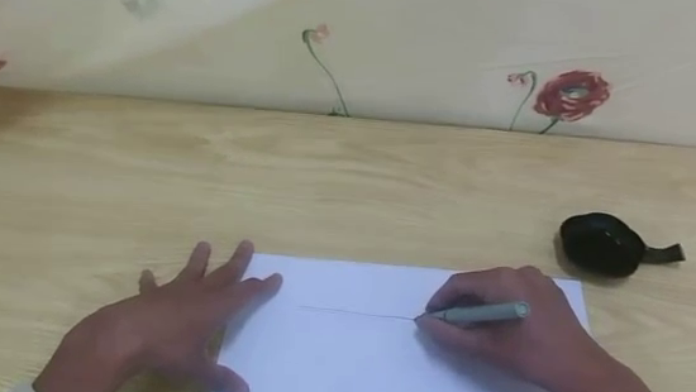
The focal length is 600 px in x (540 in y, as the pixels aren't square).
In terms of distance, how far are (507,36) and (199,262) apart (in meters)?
0.368

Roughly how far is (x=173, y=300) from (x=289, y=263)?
0.142 meters

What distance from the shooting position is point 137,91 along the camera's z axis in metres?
0.680

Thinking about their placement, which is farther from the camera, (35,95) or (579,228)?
(35,95)

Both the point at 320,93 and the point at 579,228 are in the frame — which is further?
the point at 320,93

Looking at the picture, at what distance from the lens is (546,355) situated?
39.7cm

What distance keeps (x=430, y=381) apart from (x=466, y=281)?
0.094 meters

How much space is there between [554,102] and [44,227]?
521 millimetres

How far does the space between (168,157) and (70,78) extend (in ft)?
0.557

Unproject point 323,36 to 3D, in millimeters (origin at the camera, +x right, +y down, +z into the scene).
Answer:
(-25, -177, 600)

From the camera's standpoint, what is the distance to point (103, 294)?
507 millimetres

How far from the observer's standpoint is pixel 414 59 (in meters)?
0.609

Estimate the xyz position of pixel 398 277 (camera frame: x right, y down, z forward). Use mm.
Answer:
(44, 79, 523)

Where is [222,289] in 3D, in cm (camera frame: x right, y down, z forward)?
(-9.6, 7.9, 45.5)

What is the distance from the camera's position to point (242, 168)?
60.1cm

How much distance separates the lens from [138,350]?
376mm

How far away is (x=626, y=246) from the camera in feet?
1.762

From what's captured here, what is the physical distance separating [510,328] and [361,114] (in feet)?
1.098

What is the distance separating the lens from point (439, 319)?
0.462m

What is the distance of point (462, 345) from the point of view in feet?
1.474
